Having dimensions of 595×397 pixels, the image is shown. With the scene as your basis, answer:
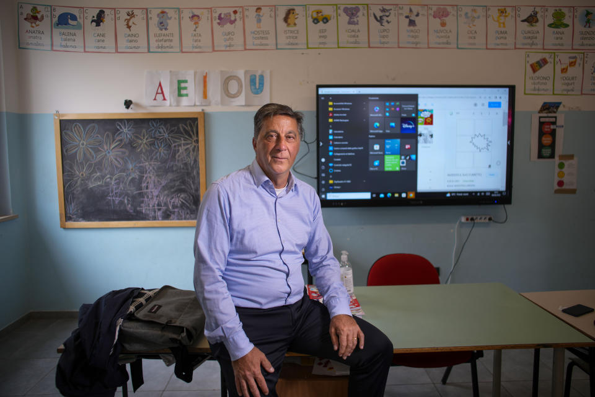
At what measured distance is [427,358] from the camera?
65.6 inches

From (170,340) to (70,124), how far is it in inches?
94.2

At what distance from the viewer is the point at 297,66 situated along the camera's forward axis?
113 inches

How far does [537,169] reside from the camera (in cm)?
302

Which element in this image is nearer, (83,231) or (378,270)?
(378,270)

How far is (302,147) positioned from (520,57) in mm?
1957

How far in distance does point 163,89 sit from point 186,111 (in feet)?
0.84

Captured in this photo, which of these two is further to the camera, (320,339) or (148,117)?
(148,117)

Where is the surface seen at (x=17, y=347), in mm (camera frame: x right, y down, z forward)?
(-2038, 1085, 2578)

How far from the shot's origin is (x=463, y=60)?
2.93m

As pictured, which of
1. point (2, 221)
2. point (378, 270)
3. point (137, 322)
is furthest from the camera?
point (2, 221)

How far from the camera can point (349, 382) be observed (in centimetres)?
141

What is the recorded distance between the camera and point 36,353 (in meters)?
2.51

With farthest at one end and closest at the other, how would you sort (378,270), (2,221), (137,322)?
(2,221), (378,270), (137,322)

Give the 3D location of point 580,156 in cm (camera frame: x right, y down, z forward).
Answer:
(241, -36, 302)

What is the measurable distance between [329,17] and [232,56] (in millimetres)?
837

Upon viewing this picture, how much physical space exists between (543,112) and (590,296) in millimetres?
1814

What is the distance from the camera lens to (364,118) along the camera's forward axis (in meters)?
2.77

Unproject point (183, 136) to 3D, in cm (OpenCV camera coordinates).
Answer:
(-94, -50, 290)

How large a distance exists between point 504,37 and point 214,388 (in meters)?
3.42

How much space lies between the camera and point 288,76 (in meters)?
2.89

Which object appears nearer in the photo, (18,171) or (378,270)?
(378,270)

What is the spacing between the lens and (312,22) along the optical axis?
2.85 metres
